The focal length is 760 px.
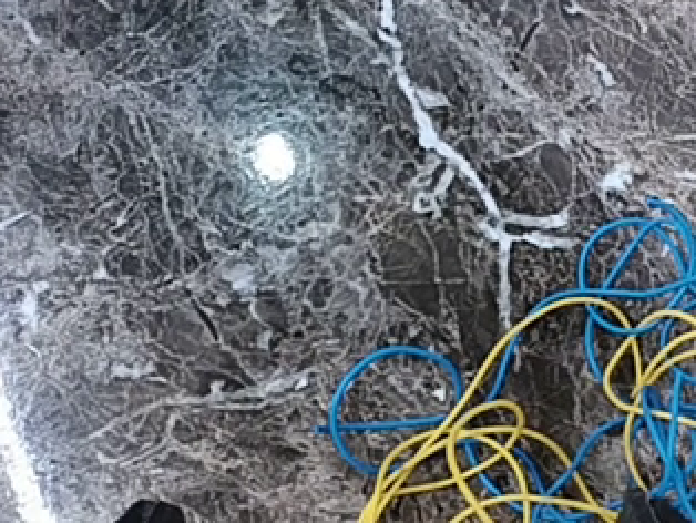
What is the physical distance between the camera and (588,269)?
0.25 meters

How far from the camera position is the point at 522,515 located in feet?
0.74

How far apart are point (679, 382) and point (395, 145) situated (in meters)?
0.13

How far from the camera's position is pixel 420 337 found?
0.815 feet

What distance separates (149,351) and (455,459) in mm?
107

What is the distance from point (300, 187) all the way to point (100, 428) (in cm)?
11.0

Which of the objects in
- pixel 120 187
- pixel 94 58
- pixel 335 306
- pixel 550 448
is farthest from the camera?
pixel 94 58

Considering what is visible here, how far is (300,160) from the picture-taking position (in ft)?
0.90

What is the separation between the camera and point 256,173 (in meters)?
0.27

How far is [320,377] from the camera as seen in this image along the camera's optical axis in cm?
24.6

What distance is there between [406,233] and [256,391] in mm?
74

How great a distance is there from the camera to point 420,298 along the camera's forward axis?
252mm

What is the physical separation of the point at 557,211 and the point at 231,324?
0.389 feet

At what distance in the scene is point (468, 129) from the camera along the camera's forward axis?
27.2 cm

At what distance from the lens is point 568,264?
252mm

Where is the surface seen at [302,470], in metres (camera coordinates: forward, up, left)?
(0.236, -0.067, 0.015)

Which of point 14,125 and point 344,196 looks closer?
point 344,196

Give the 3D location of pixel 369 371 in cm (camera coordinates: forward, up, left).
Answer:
(24.6, -3.6, -0.7)

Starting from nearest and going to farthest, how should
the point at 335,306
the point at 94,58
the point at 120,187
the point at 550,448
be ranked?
the point at 550,448 → the point at 335,306 → the point at 120,187 → the point at 94,58

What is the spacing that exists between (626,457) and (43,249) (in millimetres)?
216

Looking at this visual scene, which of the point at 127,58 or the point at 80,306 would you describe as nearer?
the point at 80,306

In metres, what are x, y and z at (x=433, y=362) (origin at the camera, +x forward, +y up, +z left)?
(0.245, -0.033, -0.027)

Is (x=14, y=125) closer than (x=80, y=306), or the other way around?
(x=80, y=306)
